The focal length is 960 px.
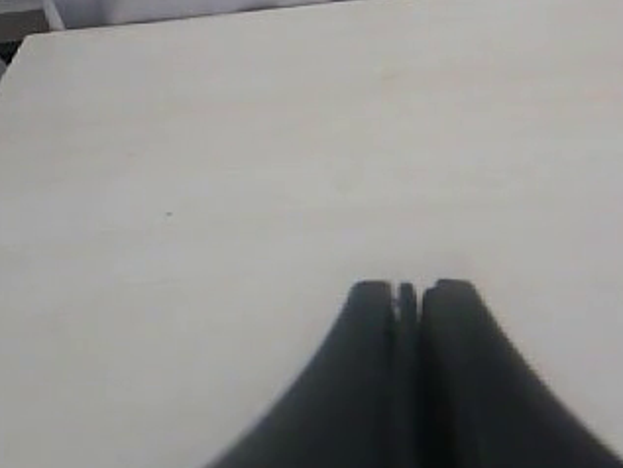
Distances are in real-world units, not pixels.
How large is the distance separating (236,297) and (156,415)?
0.069 m

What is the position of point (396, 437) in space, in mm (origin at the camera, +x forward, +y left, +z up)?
(83, -7, -17)

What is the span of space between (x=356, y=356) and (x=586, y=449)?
0.081 ft

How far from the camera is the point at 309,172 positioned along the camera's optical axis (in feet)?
1.700

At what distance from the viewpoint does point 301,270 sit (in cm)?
45.5

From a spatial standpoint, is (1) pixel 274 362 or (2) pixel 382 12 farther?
(2) pixel 382 12

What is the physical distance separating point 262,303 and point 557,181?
158mm

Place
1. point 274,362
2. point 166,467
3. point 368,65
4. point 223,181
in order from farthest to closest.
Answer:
point 368,65 → point 223,181 → point 274,362 → point 166,467

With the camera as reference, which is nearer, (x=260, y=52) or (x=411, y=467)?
(x=411, y=467)

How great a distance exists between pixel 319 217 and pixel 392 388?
1.298 feet

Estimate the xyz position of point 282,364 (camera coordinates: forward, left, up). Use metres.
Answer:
(0.409, 0.011, -0.053)

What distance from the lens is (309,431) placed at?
82 mm

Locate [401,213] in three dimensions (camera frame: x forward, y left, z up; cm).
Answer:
(47.5, -4.4, 1.0)

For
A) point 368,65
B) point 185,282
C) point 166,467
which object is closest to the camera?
point 166,467

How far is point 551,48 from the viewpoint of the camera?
0.585 meters

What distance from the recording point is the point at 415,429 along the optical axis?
0.106 m

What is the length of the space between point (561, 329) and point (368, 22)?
32.3cm

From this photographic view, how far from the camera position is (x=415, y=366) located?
0.102 m

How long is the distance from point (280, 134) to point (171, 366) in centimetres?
17.8

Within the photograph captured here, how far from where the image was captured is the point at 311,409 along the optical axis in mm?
86

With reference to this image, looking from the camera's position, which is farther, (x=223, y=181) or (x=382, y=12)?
(x=382, y=12)

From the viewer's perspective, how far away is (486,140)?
0.514m

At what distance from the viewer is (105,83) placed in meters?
0.640
